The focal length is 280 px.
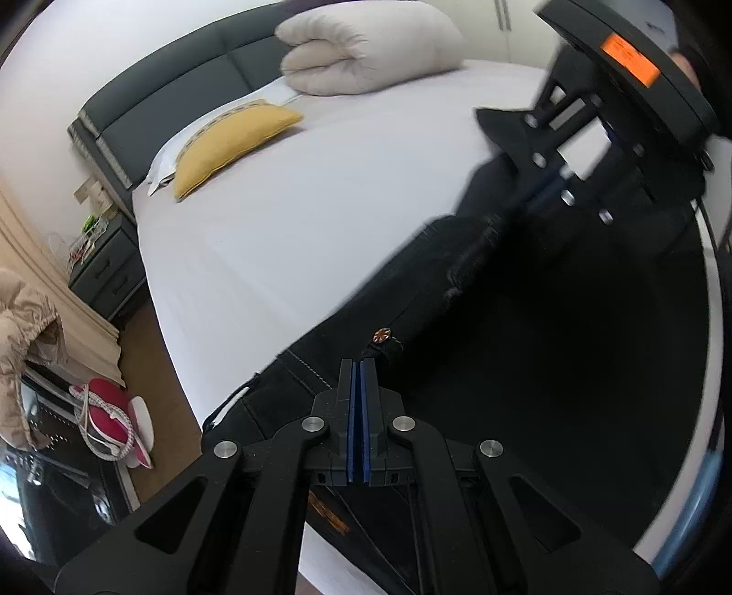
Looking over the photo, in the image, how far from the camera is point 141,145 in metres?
1.18

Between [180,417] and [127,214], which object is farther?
[127,214]

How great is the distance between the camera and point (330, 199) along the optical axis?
1.414 ft

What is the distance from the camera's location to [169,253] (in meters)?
0.49

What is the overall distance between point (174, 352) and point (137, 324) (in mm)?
1643

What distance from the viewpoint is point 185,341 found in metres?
0.32

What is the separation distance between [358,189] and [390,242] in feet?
0.48

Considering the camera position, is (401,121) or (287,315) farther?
(401,121)

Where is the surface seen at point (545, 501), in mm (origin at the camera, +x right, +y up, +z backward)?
(44, -48, -42)

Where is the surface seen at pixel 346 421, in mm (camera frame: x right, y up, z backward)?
(-4, -37, -80)

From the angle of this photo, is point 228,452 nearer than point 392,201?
Yes

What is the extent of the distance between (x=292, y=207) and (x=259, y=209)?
76mm

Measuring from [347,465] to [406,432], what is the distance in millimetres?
19

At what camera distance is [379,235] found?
34.8 centimetres

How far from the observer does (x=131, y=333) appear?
1411 millimetres

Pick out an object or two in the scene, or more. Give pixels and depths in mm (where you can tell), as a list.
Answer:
- grey nightstand (105, 270)
- grey headboard (174, 100): 1154 mm
- red stool (109, 425)
- rolled cream duvet (366, 46)
- white bed (284, 219): 429 mm
- yellow pillow (228, 146): 659 mm

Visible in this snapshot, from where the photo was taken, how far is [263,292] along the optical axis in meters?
0.34

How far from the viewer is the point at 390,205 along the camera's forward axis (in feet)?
1.25
